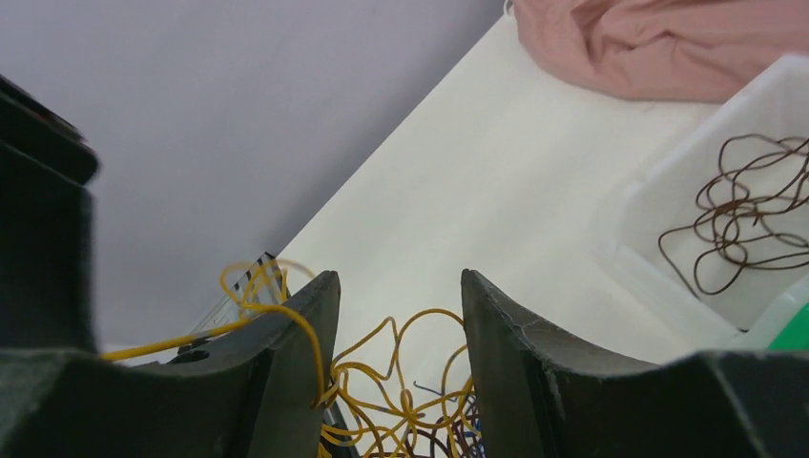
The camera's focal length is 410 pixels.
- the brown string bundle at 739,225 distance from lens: 30 cm
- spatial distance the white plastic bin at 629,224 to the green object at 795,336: 12 cm
